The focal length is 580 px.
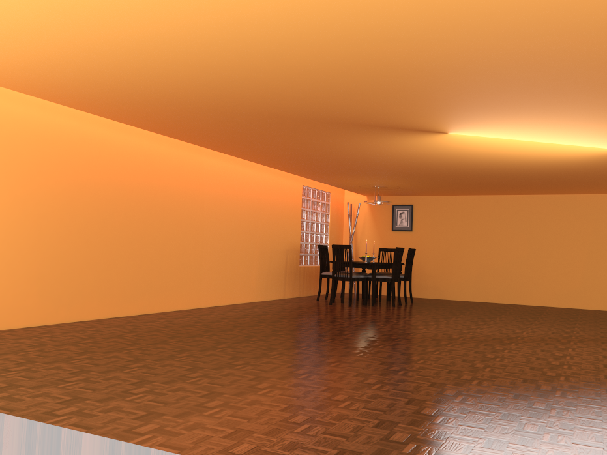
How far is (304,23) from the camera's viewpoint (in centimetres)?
263

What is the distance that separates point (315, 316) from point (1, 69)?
150 inches

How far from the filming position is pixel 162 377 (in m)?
3.00

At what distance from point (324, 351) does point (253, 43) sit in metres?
2.13

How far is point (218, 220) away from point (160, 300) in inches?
51.9

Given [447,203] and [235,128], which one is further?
[447,203]

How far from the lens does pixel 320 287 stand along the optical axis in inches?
325

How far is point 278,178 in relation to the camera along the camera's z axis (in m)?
8.20

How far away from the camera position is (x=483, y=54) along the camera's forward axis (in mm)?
2919

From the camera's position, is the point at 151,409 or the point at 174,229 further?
the point at 174,229

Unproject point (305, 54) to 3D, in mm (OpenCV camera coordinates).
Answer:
(11, -911, 3034)

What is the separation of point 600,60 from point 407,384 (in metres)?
1.95

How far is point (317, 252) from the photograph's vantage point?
9449 millimetres

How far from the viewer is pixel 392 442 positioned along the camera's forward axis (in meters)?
2.08

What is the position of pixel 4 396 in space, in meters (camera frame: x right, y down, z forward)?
(-1.30, 0.73, 2.53)

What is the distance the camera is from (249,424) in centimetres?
225

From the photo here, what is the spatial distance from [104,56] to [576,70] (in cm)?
258

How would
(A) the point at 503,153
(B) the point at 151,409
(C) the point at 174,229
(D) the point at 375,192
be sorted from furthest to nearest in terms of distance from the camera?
(D) the point at 375,192 > (C) the point at 174,229 > (A) the point at 503,153 > (B) the point at 151,409

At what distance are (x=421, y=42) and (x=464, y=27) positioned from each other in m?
0.26

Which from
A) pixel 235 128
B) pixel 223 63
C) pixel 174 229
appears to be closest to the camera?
pixel 223 63

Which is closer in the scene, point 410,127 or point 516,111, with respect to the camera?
point 516,111

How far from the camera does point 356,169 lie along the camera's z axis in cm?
706

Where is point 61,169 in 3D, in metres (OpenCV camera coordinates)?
(-2.03, -0.49, 4.90)
